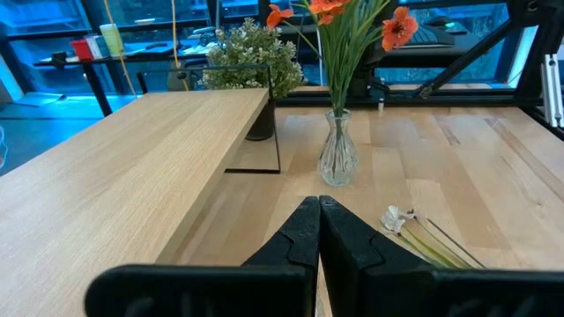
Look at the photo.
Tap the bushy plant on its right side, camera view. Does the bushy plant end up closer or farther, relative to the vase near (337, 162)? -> farther
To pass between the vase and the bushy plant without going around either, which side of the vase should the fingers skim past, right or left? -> left
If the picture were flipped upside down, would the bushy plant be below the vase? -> yes
